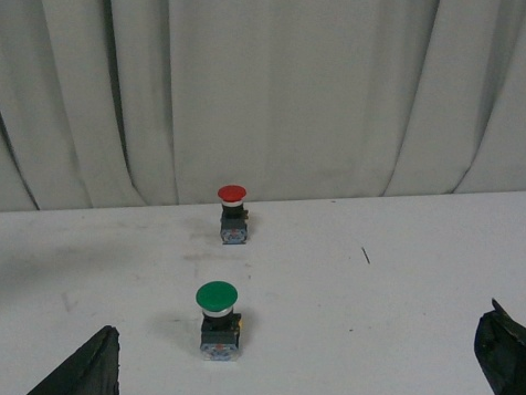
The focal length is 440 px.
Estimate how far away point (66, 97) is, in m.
0.58
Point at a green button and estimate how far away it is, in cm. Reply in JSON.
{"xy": [217, 295], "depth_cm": 39.9}
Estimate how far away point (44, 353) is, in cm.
44.7
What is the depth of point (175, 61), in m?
0.56
